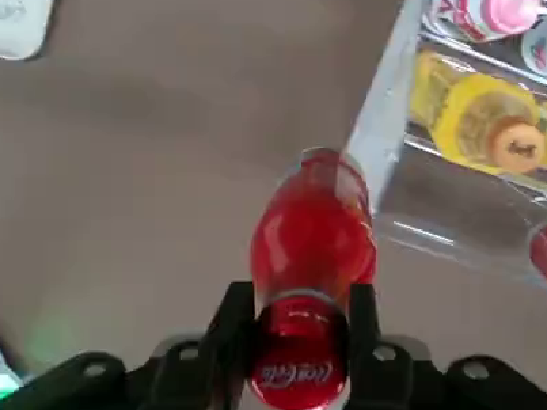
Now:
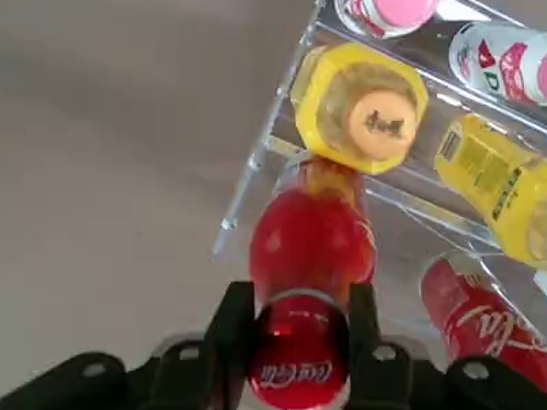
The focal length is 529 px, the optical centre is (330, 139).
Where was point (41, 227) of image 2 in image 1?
[167, 225]
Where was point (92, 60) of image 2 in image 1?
[207, 75]
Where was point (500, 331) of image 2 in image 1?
out of view
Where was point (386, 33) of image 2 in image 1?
[486, 37]
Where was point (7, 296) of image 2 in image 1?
[140, 287]
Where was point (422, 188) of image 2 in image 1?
hidden
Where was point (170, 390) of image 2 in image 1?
on the gripper
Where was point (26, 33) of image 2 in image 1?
[149, 56]
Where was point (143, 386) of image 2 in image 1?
on the gripper
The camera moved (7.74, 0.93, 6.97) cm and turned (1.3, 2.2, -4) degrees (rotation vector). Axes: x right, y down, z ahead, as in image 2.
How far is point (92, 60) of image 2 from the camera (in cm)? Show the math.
Same point in image 1: (207, 75)
Lens distortion: small
With the camera's turn undone = (207, 75) rotated by (-1.3, -2.2, 4) degrees = (190, 77)
Shift in x = 190 - 92 = 98 px
Pixels from centre = 190 - 330 = -140 px
Depth = (focal length * move right - pixels from centre * move ahead) / shift = (529 * 7.74 - (-140) * 6.97) / 98 = (4094.46 - (-975.8)) / 98 = 5070.26 / 98 = 51.7 cm
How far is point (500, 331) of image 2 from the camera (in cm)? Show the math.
Same point in image 1: out of view, so can't triangulate
Estimated depth ~ 27.3 cm
